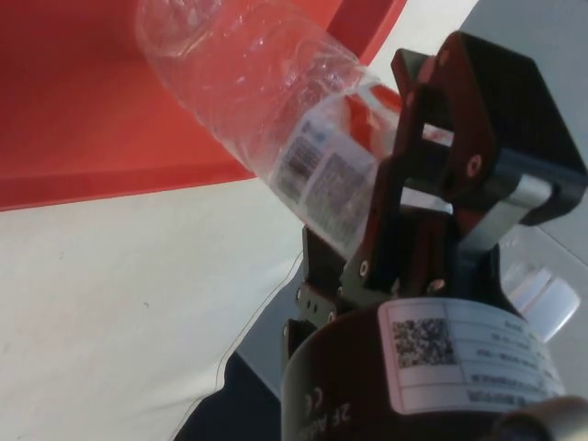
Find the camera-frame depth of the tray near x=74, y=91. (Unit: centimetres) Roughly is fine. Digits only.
27
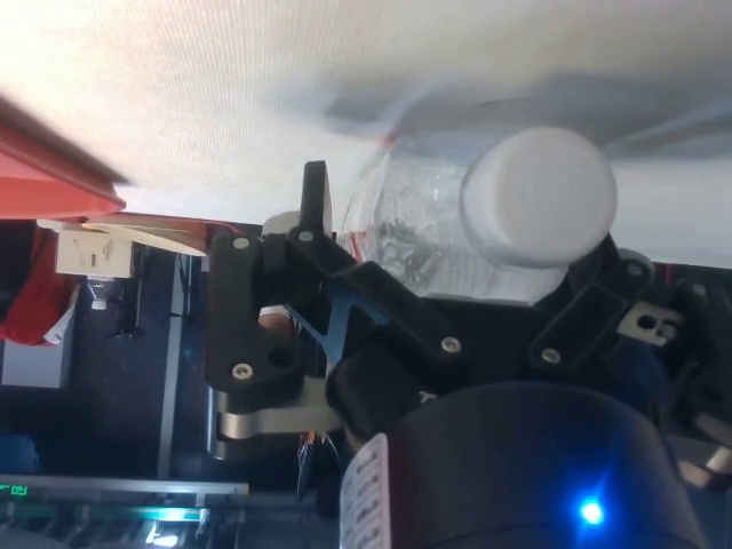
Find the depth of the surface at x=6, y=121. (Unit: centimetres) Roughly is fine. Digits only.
28
